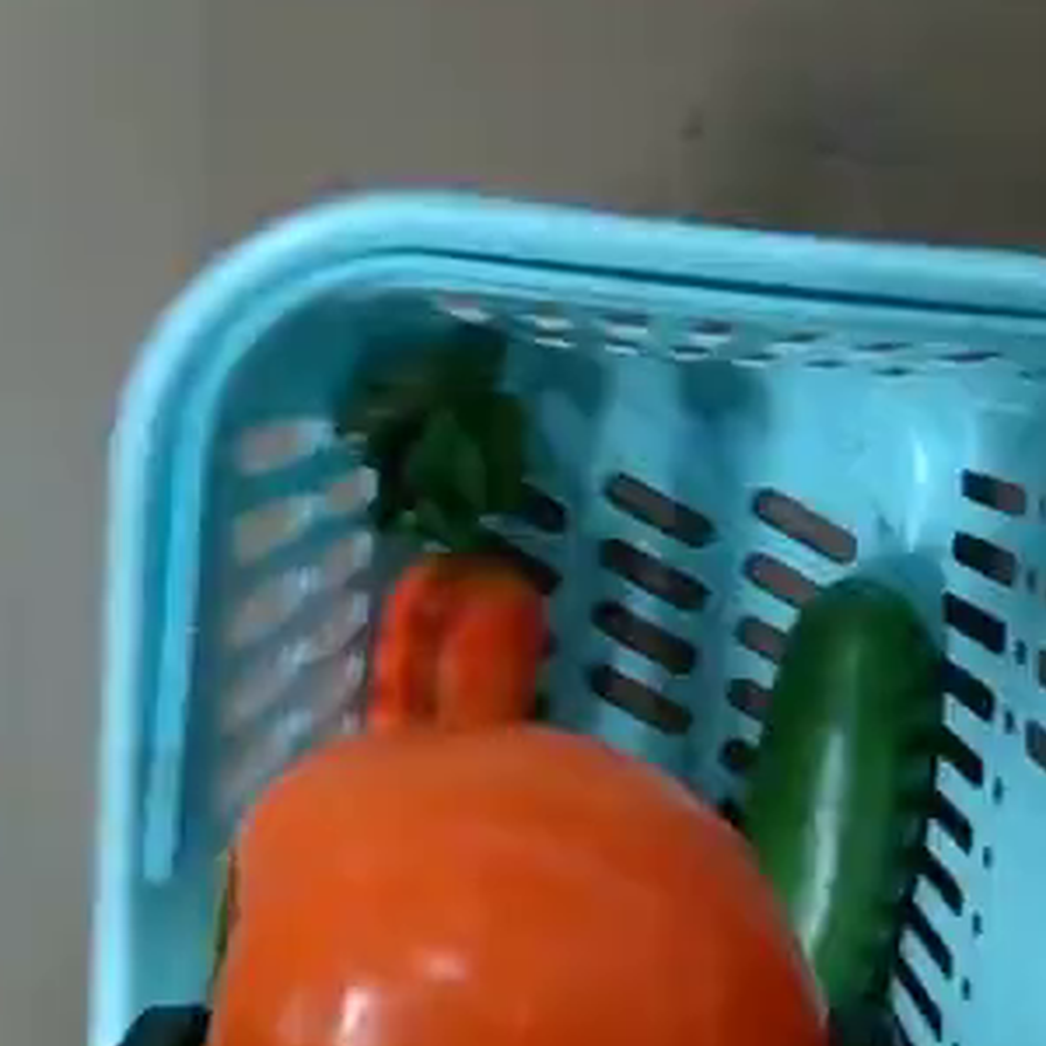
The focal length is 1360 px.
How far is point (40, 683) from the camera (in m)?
0.39
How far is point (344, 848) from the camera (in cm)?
13.1
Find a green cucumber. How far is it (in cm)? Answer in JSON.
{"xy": [851, 722], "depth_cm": 34.9}
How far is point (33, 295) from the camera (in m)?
0.37
